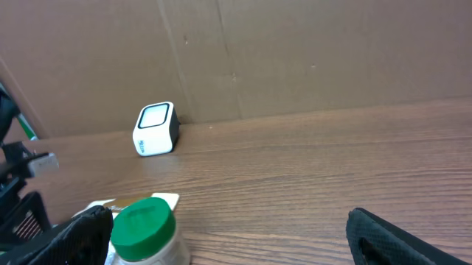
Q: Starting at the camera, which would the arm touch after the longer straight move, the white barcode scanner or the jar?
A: the white barcode scanner
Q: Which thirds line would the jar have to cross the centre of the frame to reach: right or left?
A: right
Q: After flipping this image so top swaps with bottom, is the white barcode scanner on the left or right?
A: left
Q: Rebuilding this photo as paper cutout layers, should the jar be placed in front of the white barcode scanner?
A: yes
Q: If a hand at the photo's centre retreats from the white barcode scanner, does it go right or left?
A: right
